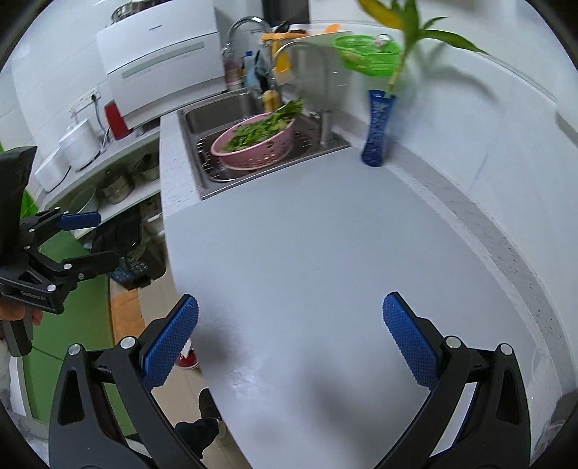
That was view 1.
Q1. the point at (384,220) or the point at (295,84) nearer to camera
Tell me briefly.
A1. The point at (384,220).

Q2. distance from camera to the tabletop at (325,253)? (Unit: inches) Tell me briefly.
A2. Maybe 14.2 inches.

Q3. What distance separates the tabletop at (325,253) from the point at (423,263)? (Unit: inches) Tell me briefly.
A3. Looks like 6.9 inches.

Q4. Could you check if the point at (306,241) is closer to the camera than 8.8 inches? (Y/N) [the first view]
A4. N

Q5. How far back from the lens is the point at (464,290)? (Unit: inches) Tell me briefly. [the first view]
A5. I'd estimate 11.6 inches.

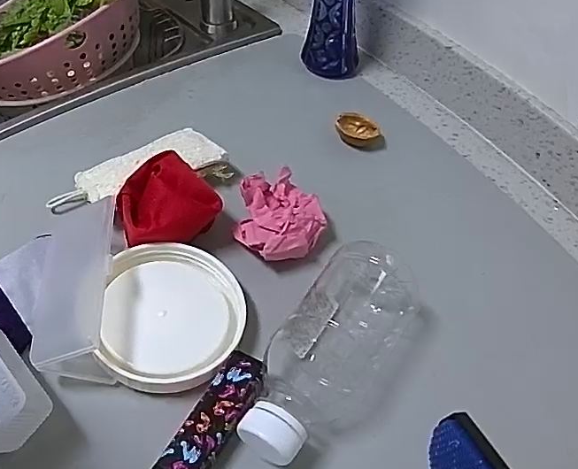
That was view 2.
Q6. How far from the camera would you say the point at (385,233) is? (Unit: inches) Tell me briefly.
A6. The camera is 15.4 inches from the point at (385,233).

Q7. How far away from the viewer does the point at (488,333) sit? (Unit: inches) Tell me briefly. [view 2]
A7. It's 13.6 inches away.

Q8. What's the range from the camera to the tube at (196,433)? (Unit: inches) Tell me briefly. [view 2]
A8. 10.6 inches.

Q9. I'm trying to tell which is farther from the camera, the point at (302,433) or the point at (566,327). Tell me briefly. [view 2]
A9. Looks like the point at (566,327).

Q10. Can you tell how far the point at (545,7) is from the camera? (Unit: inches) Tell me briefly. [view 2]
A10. About 14.1 inches.

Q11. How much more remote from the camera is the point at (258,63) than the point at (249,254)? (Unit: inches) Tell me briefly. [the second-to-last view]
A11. The point at (258,63) sits 13.0 inches further back.

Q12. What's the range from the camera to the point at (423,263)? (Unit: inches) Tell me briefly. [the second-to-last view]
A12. The camera is 13.1 inches from the point at (423,263).

